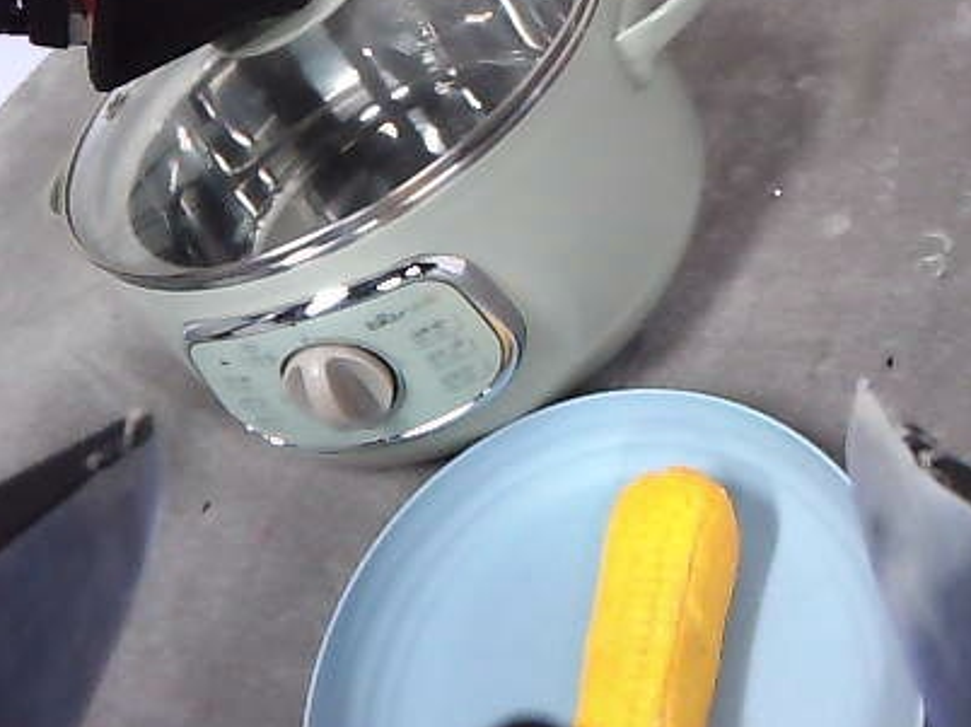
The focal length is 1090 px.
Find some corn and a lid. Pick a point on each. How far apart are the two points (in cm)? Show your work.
Corn: at (672, 537), depth ≈ 33.3 cm
Lid: at (276, 143), depth ≈ 52.2 cm
Difference in the image plane ≈ 21.1 cm
Depth difference = 52.2 - 33.3 = 18.9 cm
Distance = √(difference in the image plane² + depth difference²) = √(21.1² + 18.9²) = 28.3 cm
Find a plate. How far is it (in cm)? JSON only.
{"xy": [452, 643], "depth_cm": 38.0}
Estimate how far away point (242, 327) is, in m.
0.372
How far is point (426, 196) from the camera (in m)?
0.348
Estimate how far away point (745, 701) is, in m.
0.326
